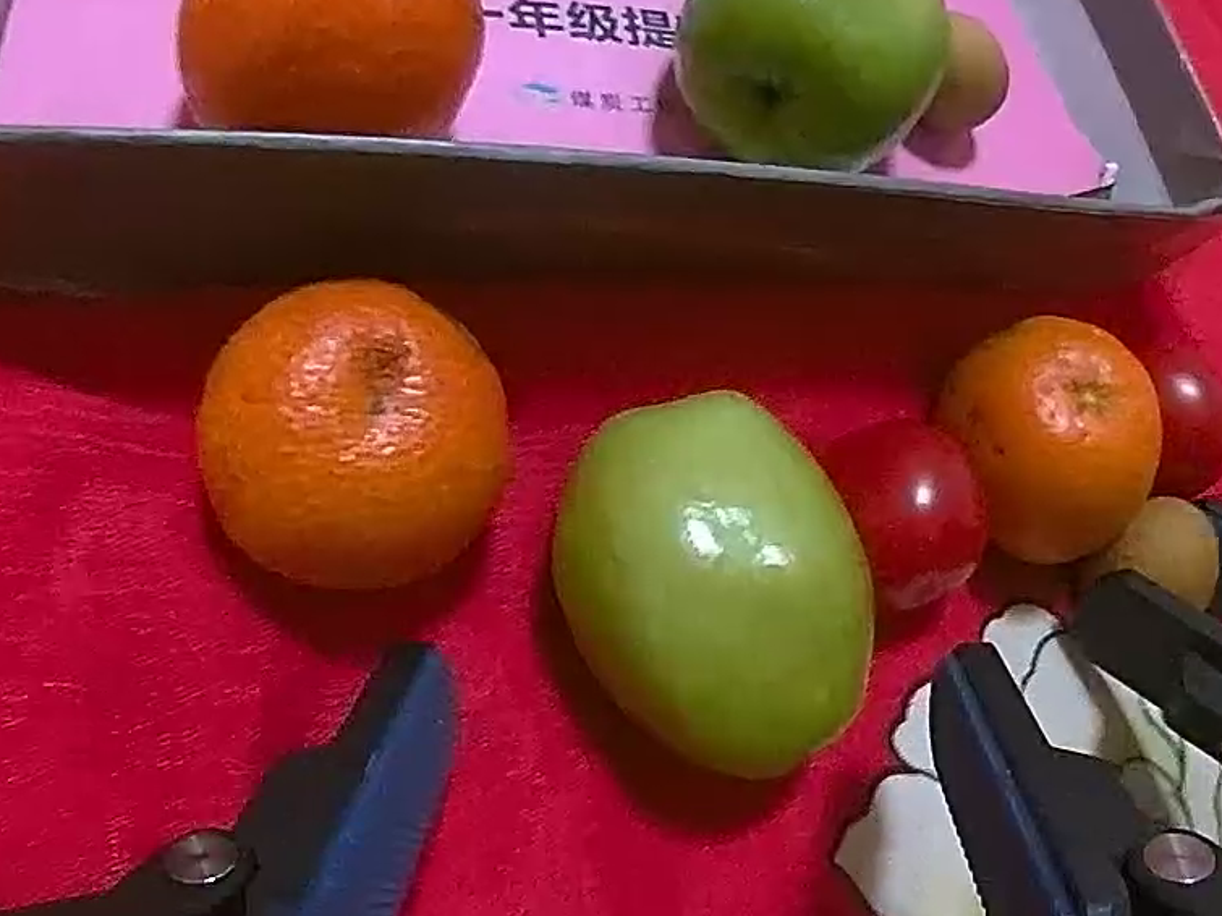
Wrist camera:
Input: Let's figure out how wide the green apple near 712,576 is. Tell me briefly.
Output: About 38 mm.
Input: Between the orange near 353,429 and the green apple near 712,576, how far is it? Tell me briefly.
Output: Around 45 mm, point to point.
Input: please estimate depth for the green apple near 712,576
Tell me briefly.
Output: Estimated at 118 mm.
